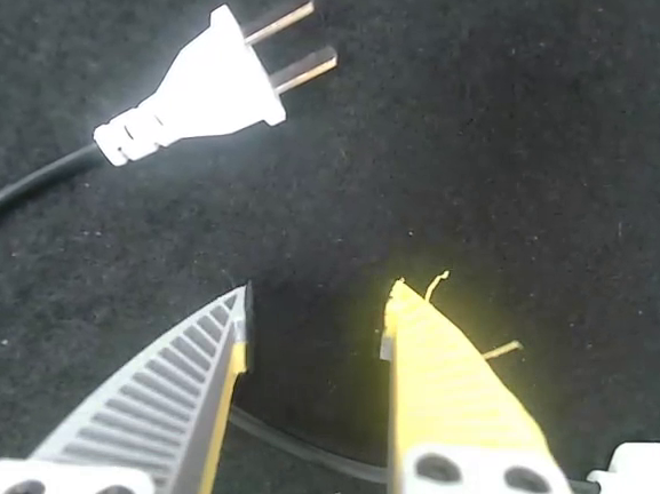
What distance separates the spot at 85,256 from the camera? 11.8 cm or so.
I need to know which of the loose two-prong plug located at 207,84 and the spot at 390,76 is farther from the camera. The farther one is the spot at 390,76.
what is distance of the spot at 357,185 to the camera Depth: 13.1 cm.
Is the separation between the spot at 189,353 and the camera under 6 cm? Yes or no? no
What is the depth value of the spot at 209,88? Depth: 10.5 cm.
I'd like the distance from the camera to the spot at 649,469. Around 15.5 cm.
